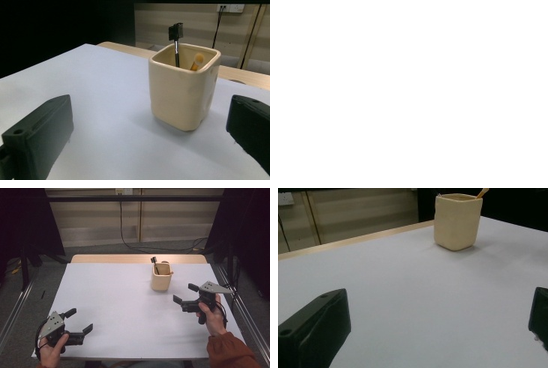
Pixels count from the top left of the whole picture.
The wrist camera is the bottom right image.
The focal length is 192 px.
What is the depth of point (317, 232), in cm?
139.4
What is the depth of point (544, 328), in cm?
8.8
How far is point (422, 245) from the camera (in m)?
0.466
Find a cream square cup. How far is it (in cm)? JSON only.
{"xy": [457, 219], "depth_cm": 39.3}
